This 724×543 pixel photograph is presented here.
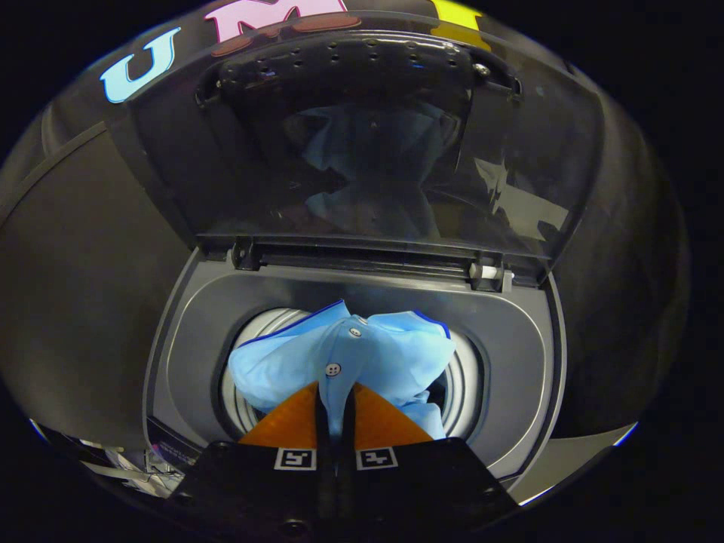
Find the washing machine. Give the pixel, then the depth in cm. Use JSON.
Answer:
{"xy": [513, 355], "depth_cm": 18.6}

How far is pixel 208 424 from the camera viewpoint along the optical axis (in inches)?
6.06

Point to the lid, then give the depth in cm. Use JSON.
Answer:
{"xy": [377, 143], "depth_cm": 13.5}

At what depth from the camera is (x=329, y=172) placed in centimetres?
15.8

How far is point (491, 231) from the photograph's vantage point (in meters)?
0.180

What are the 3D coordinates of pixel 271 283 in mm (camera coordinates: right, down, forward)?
(-87, 13, 226)

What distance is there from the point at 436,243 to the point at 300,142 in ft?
0.447

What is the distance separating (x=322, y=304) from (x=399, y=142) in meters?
0.182

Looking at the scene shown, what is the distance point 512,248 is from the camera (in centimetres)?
18.7

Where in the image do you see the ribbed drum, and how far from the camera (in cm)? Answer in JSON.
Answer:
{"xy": [471, 385], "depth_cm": 21.4}

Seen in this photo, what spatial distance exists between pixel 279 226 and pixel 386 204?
0.315 ft

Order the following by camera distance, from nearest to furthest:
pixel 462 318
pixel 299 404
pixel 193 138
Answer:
pixel 299 404, pixel 193 138, pixel 462 318

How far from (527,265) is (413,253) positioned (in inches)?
4.41

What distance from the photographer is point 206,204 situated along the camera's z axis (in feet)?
0.616

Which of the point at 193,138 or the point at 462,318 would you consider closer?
the point at 193,138

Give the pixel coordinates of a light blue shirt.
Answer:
(339, 363)

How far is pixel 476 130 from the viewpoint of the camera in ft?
0.378

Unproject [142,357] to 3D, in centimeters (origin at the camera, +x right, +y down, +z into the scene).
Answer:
(-22.7, 10.2, 16.6)

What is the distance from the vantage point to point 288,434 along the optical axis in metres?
0.076

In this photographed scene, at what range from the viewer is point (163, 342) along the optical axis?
0.569 ft
